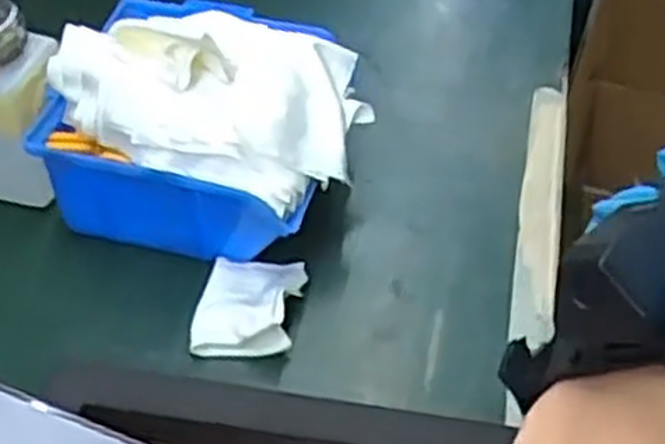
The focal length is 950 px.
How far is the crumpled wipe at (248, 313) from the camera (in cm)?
45.2
